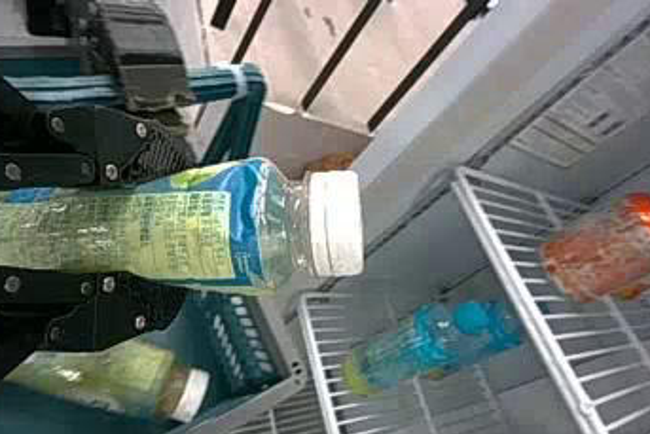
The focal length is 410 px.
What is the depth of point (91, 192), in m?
0.150
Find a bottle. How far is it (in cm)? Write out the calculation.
Pixel: (446, 336)
Edges: (420, 310), (437, 368)
Span in the image = sqrt((437 - 420)^2 + (368 - 310)^2) = 60 px
Actual span ≈ 6.4 cm
Depth = focal length * actual span / span in the image = 410 * 6.4 / 60 = 43.7 cm
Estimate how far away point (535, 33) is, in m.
0.298
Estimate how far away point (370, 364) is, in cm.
50.4
